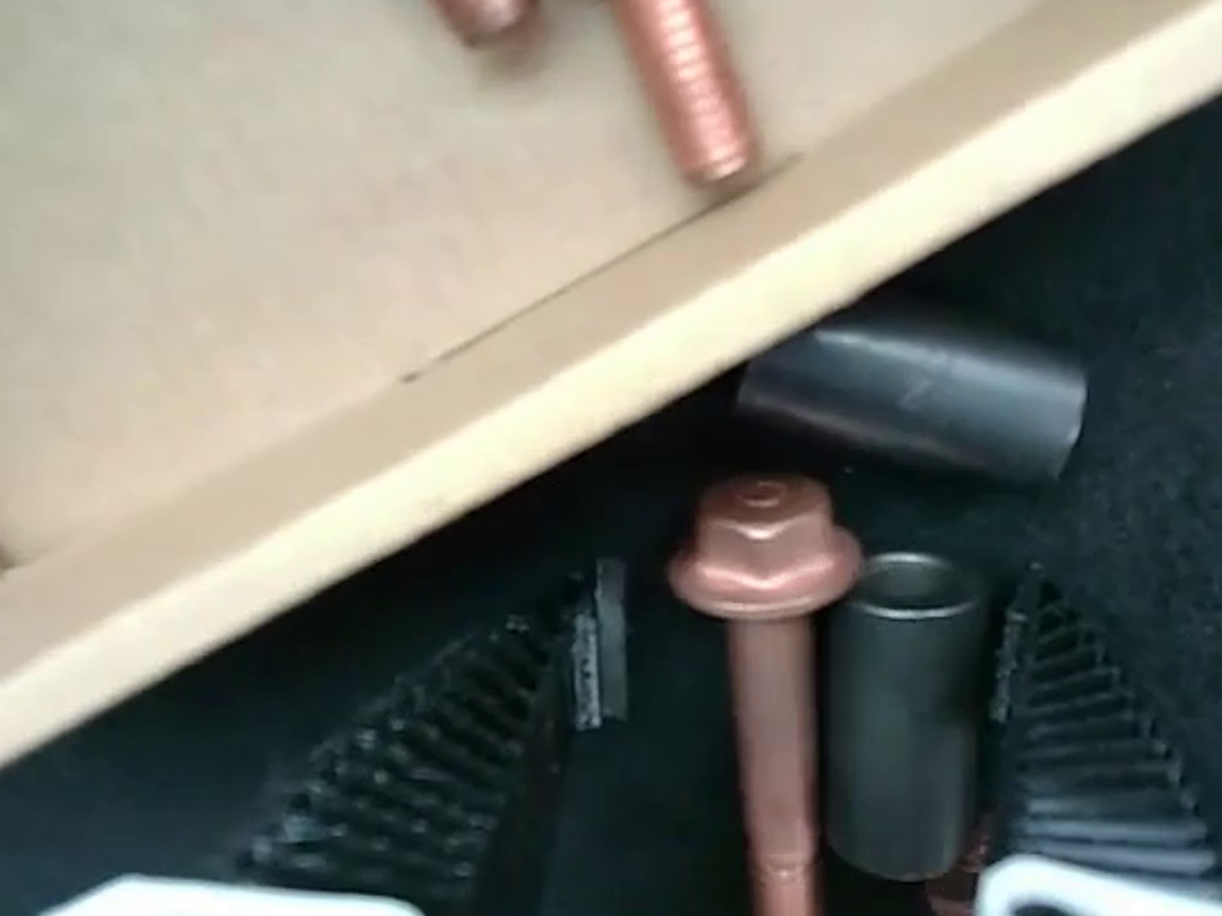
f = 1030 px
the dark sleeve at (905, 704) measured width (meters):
0.018
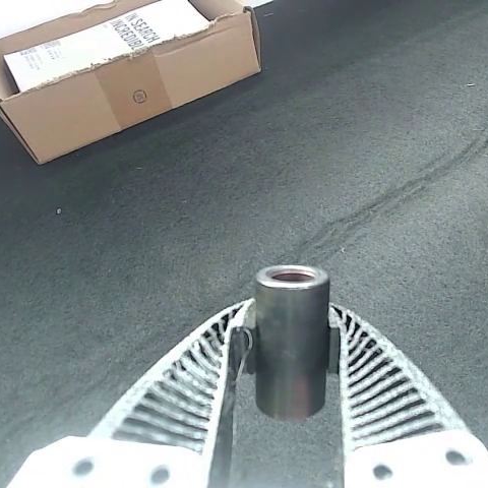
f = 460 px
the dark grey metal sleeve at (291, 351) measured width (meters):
0.020
